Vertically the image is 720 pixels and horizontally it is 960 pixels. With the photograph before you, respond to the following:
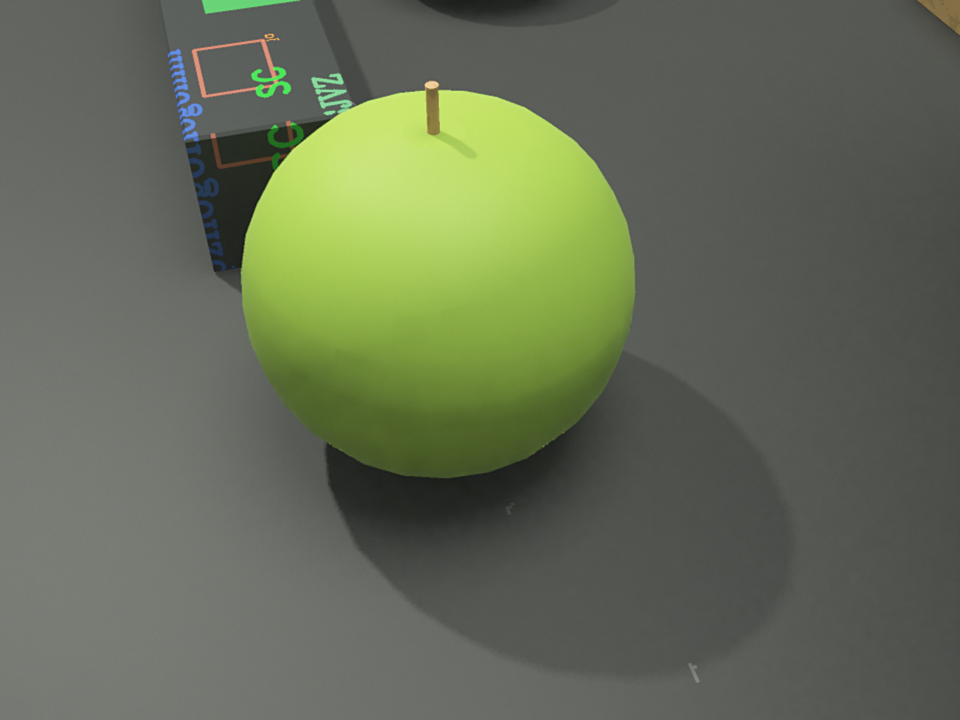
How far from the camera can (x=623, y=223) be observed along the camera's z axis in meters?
0.23

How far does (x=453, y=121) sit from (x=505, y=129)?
0.034ft

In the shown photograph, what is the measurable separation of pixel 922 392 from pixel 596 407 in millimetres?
80

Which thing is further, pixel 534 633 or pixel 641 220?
pixel 641 220

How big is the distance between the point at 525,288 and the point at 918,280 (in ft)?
0.48

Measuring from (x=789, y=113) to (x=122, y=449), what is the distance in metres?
0.23

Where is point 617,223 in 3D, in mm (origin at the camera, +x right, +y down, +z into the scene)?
(28, -27, 225)

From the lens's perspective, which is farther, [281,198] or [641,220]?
[641,220]

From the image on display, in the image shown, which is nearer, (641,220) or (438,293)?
(438,293)

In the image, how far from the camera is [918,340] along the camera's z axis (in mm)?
284

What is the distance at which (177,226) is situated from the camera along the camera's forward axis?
1.044ft

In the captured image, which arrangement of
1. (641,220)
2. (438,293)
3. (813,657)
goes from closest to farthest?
(438,293)
(813,657)
(641,220)

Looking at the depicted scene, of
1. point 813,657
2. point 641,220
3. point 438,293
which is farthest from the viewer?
point 641,220

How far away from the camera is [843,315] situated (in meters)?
0.29

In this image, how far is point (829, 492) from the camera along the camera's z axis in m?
0.25

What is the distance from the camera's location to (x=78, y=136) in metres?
0.35

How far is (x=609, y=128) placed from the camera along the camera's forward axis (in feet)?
1.16

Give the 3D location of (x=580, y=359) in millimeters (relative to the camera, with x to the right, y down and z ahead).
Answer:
(19, 0, 215)

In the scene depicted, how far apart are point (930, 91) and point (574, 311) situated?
21.9 cm

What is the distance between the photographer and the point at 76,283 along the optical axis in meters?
0.30

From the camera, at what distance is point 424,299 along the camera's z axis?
0.20 m

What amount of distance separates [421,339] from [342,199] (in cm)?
3.0

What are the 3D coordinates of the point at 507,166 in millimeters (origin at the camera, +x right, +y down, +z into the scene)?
(5, -36, 210)
